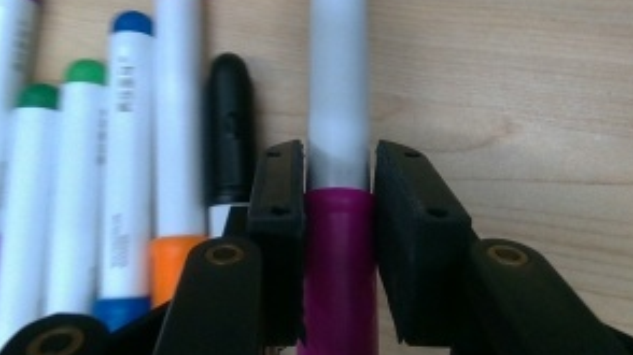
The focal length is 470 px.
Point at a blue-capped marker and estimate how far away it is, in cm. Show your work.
Pixel: (123, 304)
Endpoints: (104, 168), (151, 171)
Apparent size = √((151 − 104)² + (171 − 168)²) = 47 px
Physical size ≈ 1.4 cm
Distance from the camera = focal length × physical size / apparent size = 470 × 1.4 / 47 = 14.0 cm
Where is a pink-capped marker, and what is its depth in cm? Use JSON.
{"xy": [339, 347], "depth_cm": 8.8}
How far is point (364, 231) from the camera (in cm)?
9.5
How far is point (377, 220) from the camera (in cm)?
9.8
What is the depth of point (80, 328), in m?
0.061
